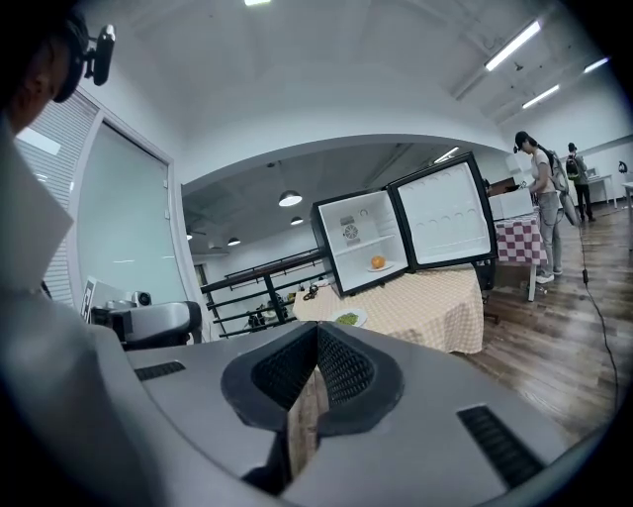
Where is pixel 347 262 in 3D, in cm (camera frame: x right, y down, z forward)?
(19.3, 7.9, 92.1)

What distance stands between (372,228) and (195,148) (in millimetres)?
2132

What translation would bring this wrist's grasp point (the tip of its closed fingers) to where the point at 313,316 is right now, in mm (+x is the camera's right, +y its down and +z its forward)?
(-10, 249, 545)

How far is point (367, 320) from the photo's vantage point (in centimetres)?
48.7

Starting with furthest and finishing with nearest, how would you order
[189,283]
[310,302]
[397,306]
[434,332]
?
[189,283] > [310,302] > [397,306] > [434,332]

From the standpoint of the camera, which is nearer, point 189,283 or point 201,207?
point 189,283

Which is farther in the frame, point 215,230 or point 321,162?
point 215,230

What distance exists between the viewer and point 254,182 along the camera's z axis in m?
3.115

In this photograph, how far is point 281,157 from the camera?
1552mm

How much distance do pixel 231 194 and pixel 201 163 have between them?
2.052 m

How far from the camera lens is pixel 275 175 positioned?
3.140 metres

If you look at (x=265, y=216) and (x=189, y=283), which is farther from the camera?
(x=265, y=216)

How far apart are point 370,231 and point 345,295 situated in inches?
17.93

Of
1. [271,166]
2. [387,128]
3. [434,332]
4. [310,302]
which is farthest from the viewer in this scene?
[271,166]

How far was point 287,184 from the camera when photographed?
3.619 meters

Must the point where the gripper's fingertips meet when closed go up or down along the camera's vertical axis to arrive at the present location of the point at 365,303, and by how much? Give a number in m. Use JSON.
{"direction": "down", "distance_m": 0.178}

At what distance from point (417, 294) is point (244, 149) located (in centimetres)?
195.8

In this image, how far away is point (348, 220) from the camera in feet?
3.011

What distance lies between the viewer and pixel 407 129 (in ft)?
5.167

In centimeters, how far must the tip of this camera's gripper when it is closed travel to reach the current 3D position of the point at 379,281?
71.8

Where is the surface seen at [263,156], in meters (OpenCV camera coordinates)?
(-0.586, -1.030, 1.445)

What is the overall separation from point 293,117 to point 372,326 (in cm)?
214.8

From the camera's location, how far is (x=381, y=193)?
73.1cm

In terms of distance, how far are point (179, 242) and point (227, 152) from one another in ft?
3.528

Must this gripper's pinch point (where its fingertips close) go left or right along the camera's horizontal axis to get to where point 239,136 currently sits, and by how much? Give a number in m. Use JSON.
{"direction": "left", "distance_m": 0.877}

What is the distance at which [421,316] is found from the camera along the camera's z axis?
38.6 centimetres

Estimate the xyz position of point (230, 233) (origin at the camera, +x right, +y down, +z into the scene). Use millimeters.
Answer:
(-2621, -524, 4195)
